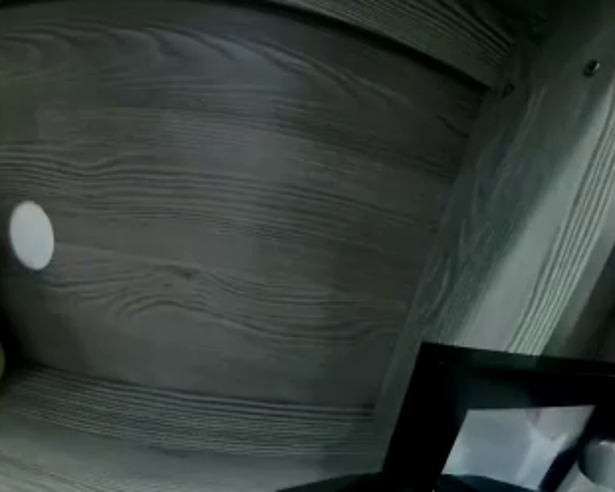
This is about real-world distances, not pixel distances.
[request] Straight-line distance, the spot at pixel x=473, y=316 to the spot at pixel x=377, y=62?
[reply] 16.8 centimetres
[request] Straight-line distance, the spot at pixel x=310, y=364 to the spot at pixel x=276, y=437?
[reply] 6.4 centimetres
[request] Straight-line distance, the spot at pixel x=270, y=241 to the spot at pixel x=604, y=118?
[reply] 19.6 centimetres
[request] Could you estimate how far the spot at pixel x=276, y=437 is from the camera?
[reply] 20.7 centimetres
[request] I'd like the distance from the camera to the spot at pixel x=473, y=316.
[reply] 13.3 centimetres
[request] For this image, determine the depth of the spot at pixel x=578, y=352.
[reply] 23.1 centimetres
